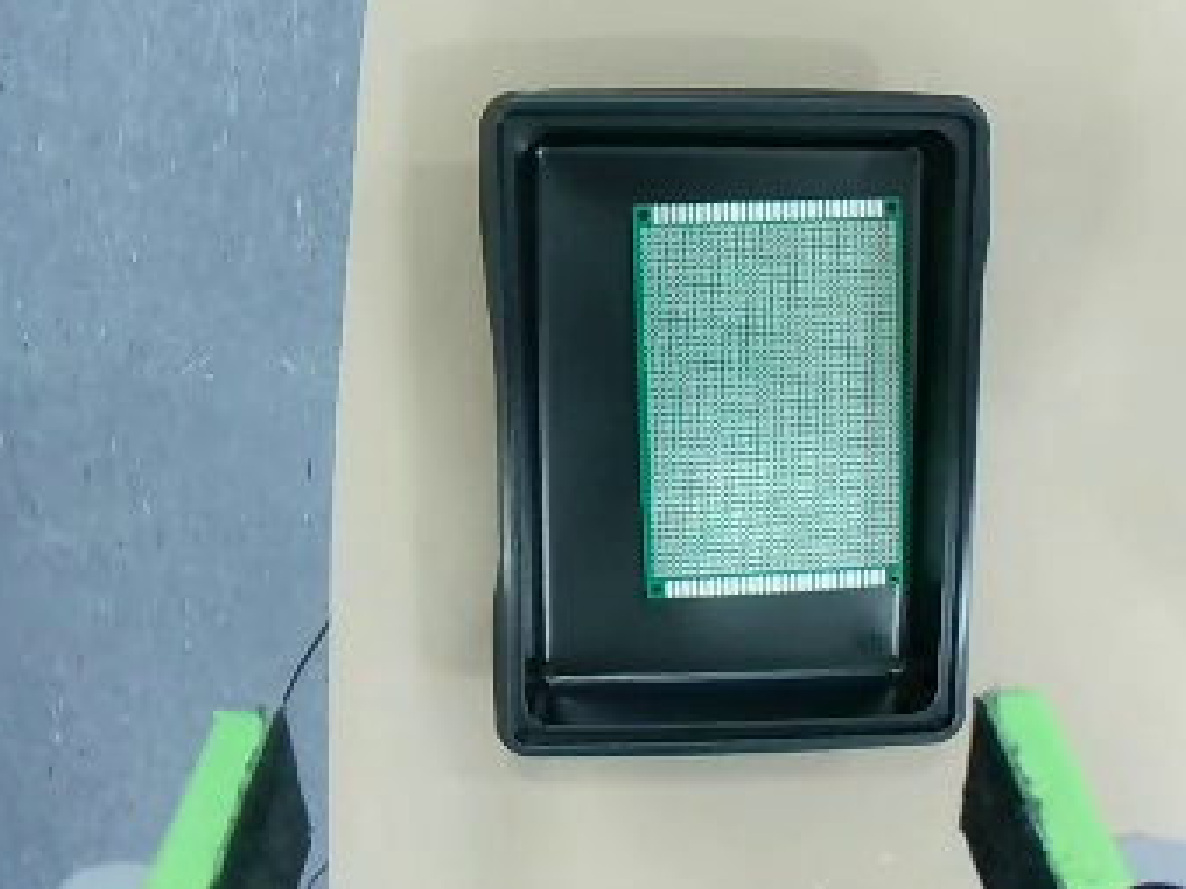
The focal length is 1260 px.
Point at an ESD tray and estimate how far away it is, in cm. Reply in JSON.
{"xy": [519, 428], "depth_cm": 33.9}
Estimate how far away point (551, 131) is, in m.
0.34
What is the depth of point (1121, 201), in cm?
37.2
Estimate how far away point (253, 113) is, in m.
1.20
